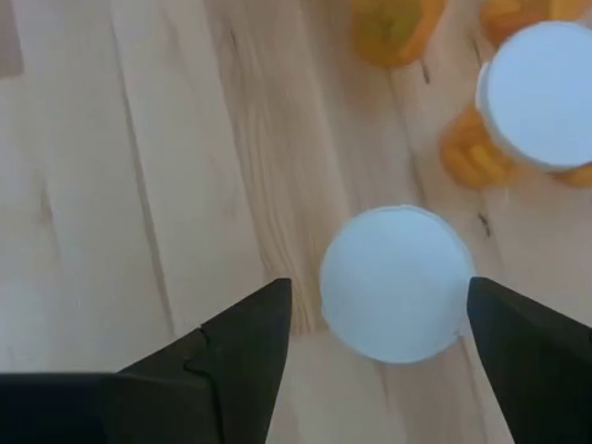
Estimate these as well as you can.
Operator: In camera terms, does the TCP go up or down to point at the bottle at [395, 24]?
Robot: up
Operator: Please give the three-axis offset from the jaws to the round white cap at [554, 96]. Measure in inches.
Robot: 2.1 inches right, then 1.9 inches up, then 1.1 inches forward
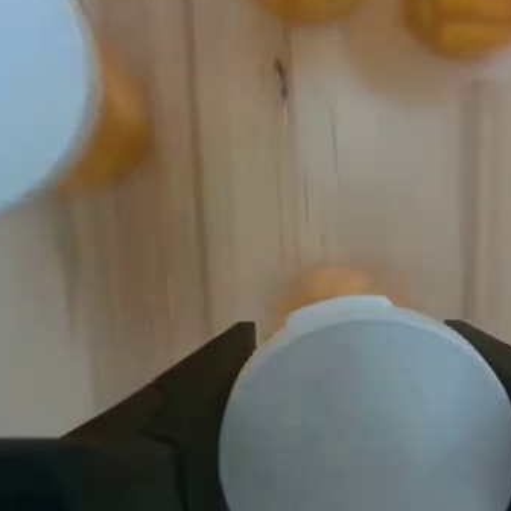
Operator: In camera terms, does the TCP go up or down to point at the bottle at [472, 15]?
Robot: up
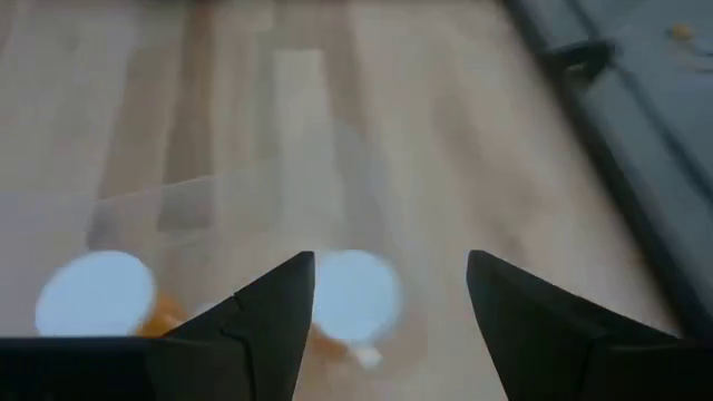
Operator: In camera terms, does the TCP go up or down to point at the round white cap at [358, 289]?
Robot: down
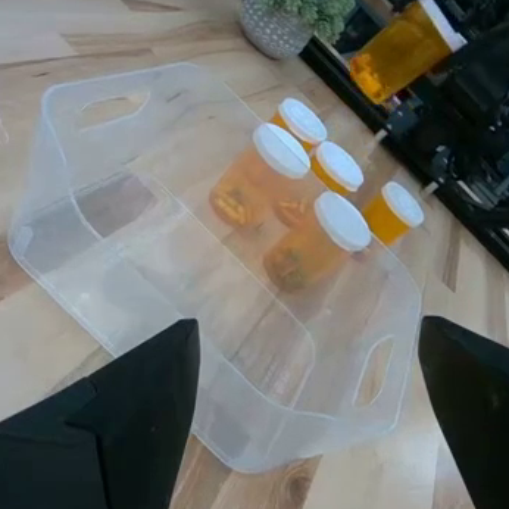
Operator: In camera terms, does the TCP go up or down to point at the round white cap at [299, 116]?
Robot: up
